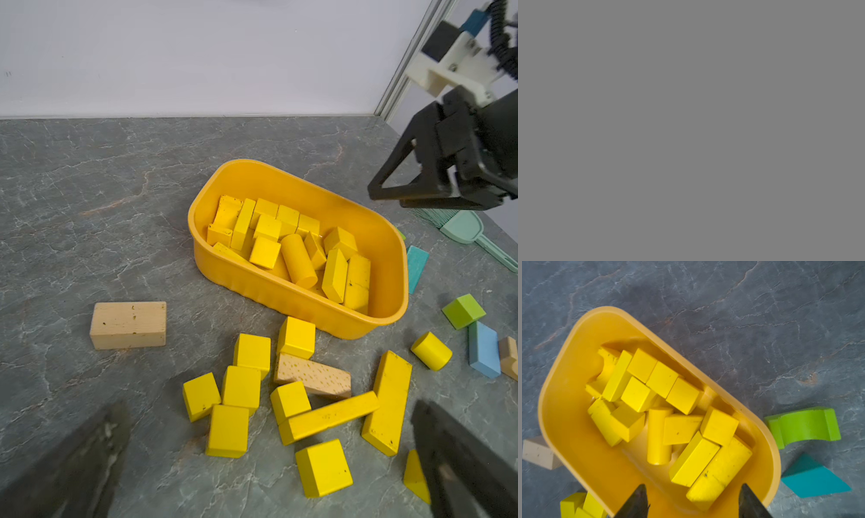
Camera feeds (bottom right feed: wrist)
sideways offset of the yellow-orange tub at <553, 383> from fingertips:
16cm to the left
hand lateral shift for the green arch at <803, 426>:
12cm to the right
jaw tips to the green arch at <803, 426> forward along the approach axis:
8cm
